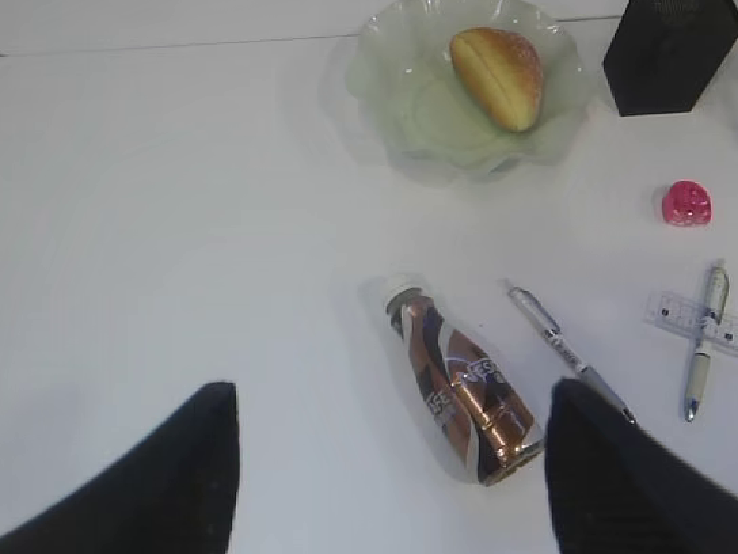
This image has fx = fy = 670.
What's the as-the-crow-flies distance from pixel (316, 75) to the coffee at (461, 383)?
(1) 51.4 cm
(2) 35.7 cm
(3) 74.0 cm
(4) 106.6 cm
2
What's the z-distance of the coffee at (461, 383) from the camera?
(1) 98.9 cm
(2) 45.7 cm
2
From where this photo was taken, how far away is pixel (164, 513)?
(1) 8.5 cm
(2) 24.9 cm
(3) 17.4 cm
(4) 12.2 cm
1
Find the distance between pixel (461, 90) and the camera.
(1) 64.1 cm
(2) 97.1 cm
1
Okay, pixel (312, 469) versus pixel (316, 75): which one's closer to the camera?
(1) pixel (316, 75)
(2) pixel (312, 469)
2
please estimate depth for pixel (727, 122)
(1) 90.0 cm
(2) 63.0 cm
2
